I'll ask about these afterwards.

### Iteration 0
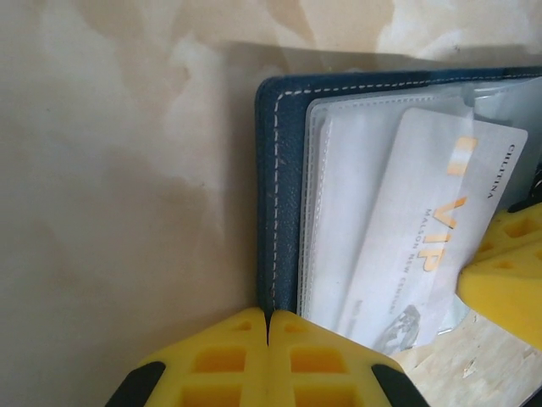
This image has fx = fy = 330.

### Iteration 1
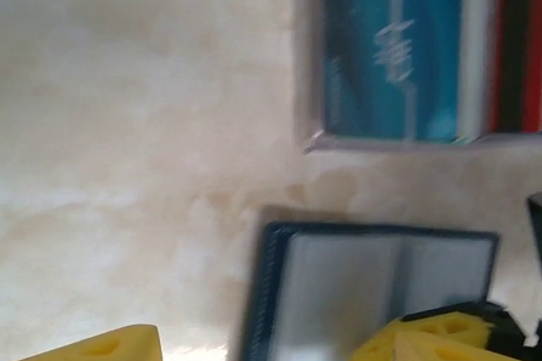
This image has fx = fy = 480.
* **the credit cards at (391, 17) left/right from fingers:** right 0.042 metres
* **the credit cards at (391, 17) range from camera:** 0.177 metres
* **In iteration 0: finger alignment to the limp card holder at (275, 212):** right 0.002 metres and up 0.036 metres
